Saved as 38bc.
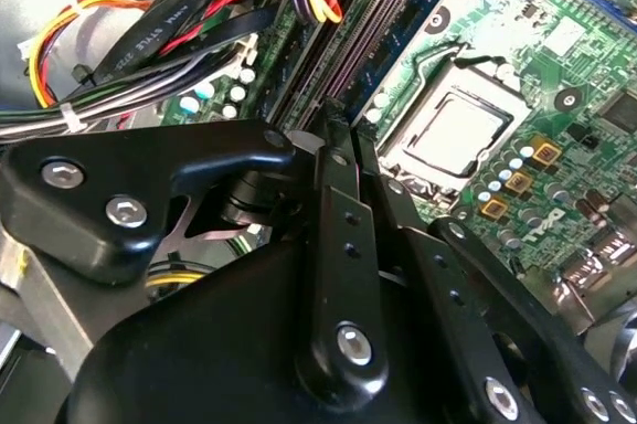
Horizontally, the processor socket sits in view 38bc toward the right.
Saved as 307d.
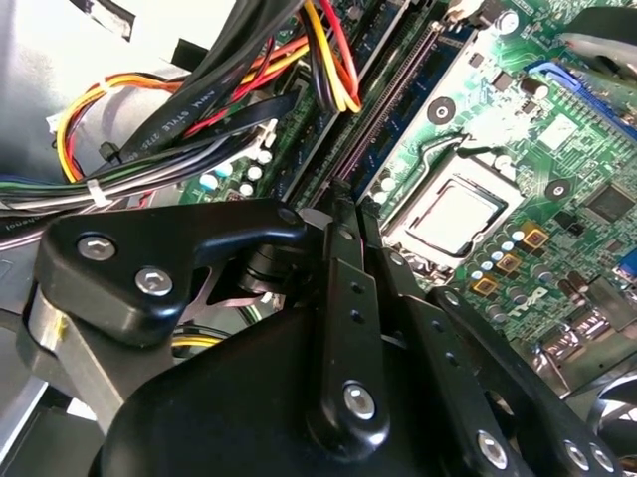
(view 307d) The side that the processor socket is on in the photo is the right.
